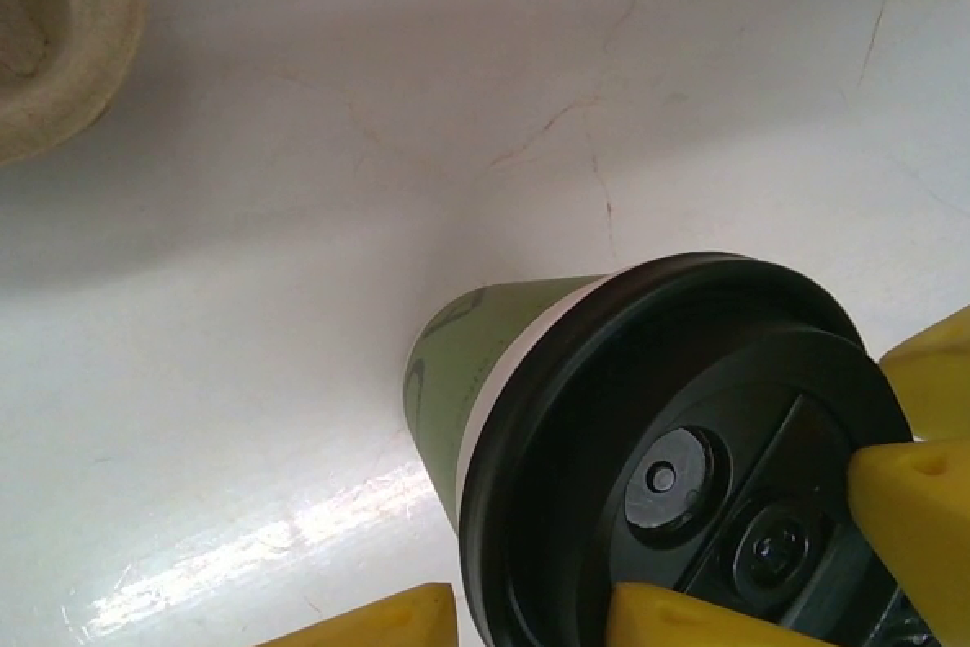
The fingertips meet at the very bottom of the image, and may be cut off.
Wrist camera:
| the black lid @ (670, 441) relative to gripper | Right 2 centimetres, then up 2 centimetres, then forward 1 centimetre. |
